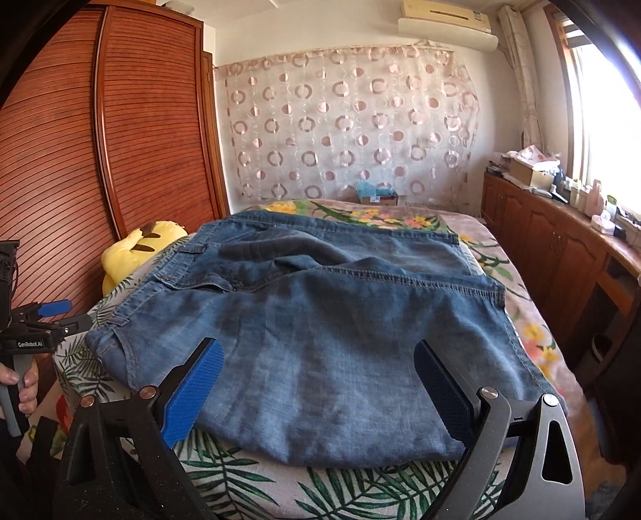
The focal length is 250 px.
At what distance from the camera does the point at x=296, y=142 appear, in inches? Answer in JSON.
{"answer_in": 76}
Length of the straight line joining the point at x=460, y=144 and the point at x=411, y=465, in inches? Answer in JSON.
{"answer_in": 85}
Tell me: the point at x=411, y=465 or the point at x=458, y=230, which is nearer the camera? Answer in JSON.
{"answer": "point at x=411, y=465"}
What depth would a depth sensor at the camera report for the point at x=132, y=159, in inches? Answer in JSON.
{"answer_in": 30}
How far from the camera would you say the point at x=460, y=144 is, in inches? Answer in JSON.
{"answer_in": 61}
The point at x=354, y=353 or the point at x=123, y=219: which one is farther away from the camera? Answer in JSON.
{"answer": "point at x=123, y=219"}
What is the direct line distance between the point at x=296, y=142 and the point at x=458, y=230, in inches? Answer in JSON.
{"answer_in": 61}
